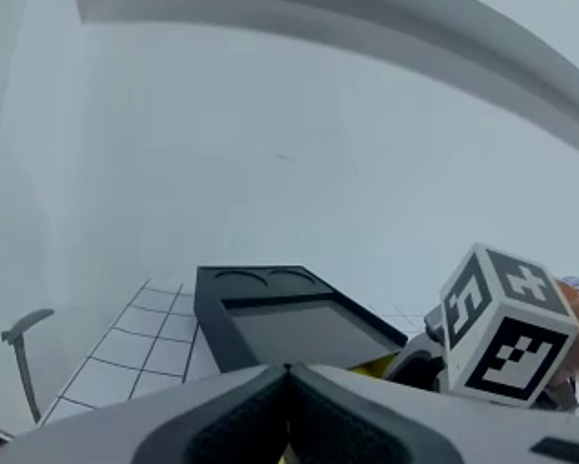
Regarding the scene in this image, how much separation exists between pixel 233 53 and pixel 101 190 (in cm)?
46.4

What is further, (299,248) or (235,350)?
(299,248)

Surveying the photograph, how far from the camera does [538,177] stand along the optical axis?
27.24 inches

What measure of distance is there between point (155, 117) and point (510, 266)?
69.3 centimetres

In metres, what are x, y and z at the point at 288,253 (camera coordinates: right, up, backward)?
(-0.002, -0.054, -0.677)

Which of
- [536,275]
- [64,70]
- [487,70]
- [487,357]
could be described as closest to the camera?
[487,357]

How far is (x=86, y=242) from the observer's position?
0.63m

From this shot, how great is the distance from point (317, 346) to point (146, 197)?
53.6 cm

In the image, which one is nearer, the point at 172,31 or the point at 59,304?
the point at 172,31

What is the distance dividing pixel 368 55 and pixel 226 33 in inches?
13.48

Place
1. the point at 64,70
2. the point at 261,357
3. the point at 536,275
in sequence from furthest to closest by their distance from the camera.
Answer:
the point at 64,70
the point at 261,357
the point at 536,275

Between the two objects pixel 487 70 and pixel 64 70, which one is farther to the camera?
pixel 487 70

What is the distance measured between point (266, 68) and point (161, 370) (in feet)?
2.05

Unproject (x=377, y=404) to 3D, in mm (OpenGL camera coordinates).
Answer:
(25, -48, -67)

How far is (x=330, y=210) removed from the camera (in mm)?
662

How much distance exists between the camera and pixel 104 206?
0.61 meters

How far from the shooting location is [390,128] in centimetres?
62.9

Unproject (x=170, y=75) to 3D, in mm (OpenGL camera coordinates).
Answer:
(-279, 367, -560)

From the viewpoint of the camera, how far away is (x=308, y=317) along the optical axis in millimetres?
366

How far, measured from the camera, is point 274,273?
1.528 ft

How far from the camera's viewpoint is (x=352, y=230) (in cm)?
67.7

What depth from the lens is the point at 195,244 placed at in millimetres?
653

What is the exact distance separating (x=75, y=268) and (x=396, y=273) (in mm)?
879
